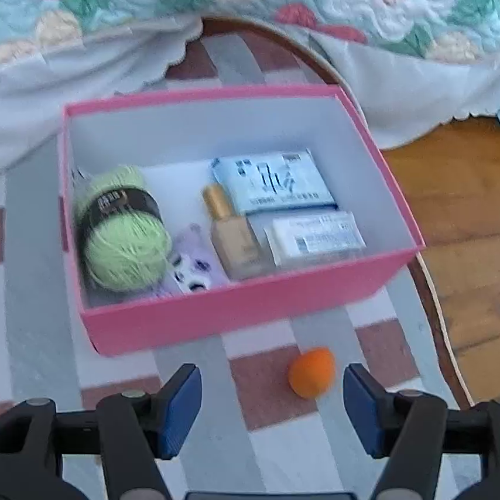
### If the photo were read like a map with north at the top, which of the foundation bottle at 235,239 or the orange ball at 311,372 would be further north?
the foundation bottle

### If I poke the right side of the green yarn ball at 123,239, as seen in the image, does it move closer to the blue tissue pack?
no

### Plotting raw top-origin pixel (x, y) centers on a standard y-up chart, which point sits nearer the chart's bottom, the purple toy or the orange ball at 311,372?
the purple toy

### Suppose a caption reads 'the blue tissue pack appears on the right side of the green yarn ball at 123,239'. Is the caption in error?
no

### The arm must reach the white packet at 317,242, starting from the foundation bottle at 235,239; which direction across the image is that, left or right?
right

